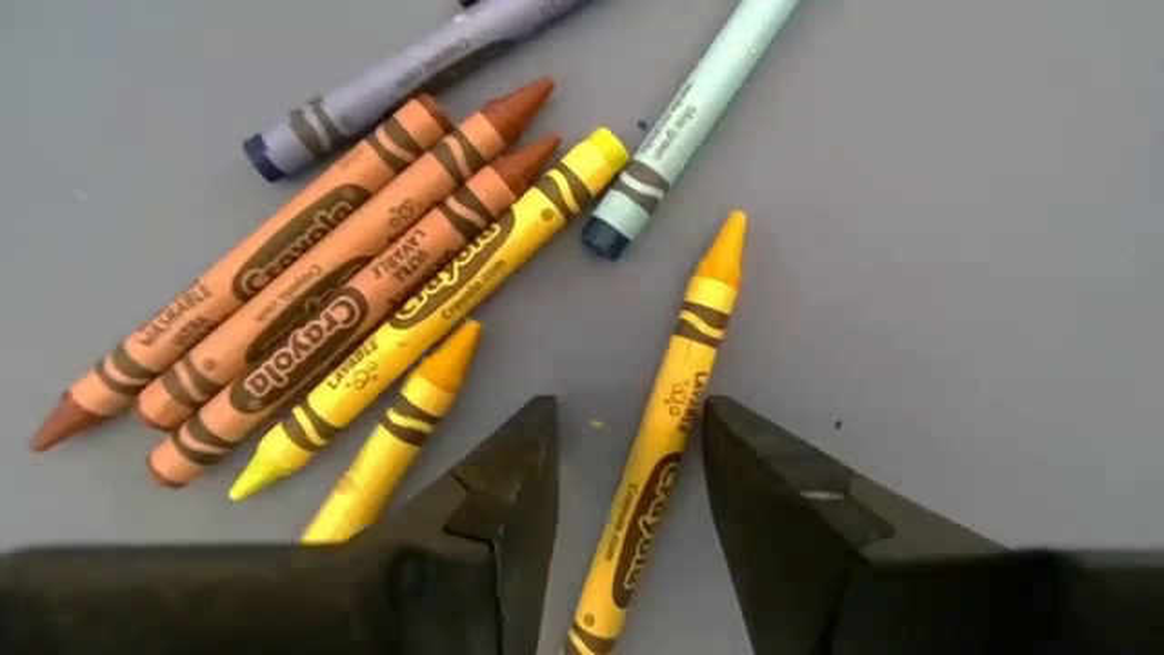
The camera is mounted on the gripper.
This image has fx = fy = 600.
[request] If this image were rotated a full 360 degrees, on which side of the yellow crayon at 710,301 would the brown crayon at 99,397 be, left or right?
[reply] left
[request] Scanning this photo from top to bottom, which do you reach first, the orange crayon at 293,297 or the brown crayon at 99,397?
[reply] the orange crayon
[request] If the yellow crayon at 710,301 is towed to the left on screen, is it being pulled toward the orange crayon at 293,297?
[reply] yes
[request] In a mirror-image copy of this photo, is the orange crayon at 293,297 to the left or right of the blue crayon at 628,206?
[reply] right
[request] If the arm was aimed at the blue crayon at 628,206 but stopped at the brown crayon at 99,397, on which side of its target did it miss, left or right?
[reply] left
